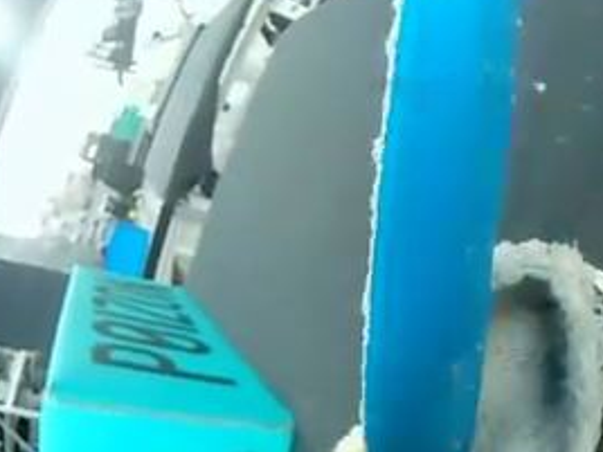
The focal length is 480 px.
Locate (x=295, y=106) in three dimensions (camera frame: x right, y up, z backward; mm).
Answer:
(-9, 117, -458)

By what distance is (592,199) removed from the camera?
0.148 meters

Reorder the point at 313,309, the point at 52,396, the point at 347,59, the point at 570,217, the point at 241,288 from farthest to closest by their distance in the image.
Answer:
1. the point at 241,288
2. the point at 347,59
3. the point at 313,309
4. the point at 52,396
5. the point at 570,217

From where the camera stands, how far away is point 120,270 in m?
1.304

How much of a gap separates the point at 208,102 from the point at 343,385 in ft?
3.456

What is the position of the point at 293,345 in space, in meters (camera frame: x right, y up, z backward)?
(-0.006, -0.079, -0.312)

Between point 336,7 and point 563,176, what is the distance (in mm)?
387

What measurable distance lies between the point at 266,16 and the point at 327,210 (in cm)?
101.5

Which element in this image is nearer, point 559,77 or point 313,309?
point 559,77

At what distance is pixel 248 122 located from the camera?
60.4 centimetres

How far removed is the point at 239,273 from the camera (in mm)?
449

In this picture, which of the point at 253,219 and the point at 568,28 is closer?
the point at 568,28

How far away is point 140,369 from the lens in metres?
0.288

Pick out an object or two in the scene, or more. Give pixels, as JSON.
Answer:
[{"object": "blue insole", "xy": [437, 201]}]

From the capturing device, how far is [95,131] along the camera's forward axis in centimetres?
447.7

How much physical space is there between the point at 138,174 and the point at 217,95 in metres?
3.555

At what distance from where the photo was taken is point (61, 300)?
155.2 centimetres

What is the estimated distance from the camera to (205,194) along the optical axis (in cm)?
126.9
